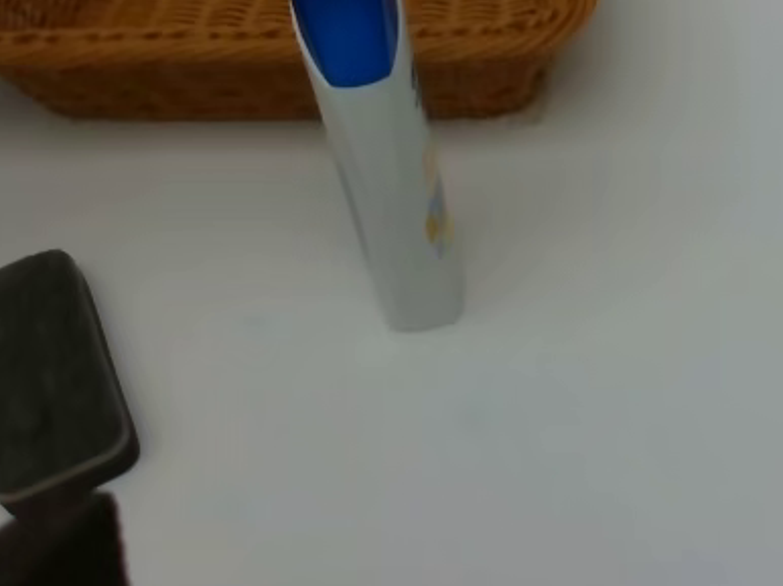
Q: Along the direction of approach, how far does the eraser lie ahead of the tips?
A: about 29.5 cm
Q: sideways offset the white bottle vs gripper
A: 5.0 cm left
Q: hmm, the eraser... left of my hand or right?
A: left
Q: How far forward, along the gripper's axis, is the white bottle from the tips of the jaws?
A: about 26.7 cm
